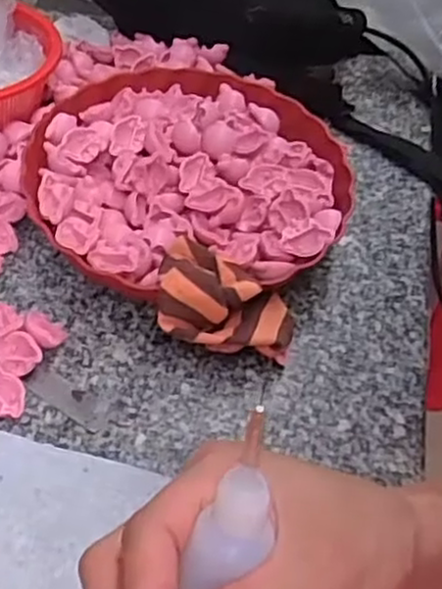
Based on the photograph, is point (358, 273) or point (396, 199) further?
point (396, 199)

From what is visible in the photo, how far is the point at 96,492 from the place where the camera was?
1.379 ft

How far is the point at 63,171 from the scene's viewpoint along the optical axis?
529 millimetres

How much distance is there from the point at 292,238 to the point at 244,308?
0.065m

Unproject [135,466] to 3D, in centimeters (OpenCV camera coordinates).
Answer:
(-5.2, 10.4, 43.4)

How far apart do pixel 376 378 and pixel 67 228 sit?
0.236 metres

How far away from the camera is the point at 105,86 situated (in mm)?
585

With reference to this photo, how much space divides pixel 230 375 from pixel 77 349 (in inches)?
4.14

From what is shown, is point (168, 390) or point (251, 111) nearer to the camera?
point (168, 390)

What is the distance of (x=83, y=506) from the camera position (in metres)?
0.415

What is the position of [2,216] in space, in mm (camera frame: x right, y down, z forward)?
(-167, -60, 526)

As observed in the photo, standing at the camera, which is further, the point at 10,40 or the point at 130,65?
the point at 130,65

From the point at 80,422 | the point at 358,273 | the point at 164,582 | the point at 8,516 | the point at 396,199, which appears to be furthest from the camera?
the point at 396,199

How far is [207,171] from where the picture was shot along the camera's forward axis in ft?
1.812

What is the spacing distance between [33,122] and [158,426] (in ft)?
0.954

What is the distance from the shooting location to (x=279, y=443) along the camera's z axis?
0.460m

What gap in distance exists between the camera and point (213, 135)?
0.563 metres

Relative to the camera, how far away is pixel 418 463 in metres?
0.466

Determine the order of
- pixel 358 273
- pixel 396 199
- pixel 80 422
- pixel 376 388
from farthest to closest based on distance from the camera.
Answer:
pixel 396 199 > pixel 358 273 > pixel 376 388 > pixel 80 422

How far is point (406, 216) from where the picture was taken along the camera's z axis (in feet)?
1.977

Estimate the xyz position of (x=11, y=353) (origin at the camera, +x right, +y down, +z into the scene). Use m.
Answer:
(-0.137, 0.038, 0.455)

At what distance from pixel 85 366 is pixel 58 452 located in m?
0.066

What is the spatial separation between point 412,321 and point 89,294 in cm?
23.5
